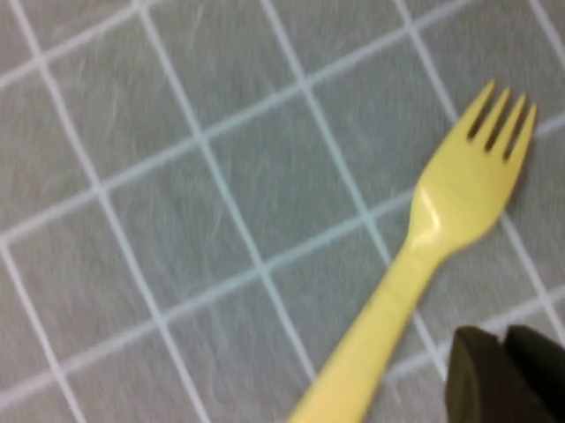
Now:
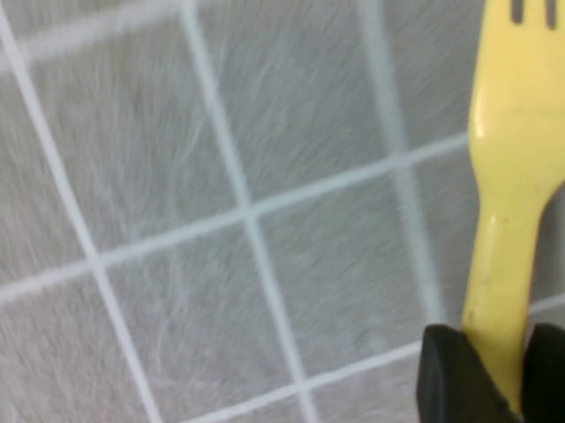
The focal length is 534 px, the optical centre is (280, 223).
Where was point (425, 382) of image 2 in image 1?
on the gripper
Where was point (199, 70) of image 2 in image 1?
[215, 178]
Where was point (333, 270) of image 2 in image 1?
[331, 305]
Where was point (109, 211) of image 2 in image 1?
[166, 283]
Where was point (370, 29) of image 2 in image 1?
[325, 132]
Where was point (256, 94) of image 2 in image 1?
[255, 187]
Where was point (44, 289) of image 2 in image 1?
[127, 345]
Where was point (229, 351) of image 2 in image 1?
[263, 378]
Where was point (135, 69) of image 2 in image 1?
[174, 185]
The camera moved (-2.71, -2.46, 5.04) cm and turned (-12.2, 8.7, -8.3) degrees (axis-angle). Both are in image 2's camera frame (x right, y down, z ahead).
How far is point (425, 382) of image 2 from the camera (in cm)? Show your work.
In image 1: it moves with the camera, so can't triangulate
Estimated depth ≈ 11.0 cm
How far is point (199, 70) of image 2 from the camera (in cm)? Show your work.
In image 1: (215, 178)
Lens distortion: small
Corrected for the turn = (215, 178) rotated by (12.2, -8.7, 8.3) degrees = (142, 40)
Parallax in x = 142 - 199 = -57 px
Pixels from centre = 142 - 280 = -138 px
Depth = (focal length * move right - pixels from centre * move ahead) / parallax = (534 * (-2.71) - (-138) * 5.04) / (-57) = (-1447.14 - (-695.52)) / (-57) = -751.62 / (-57) = 13.2 cm
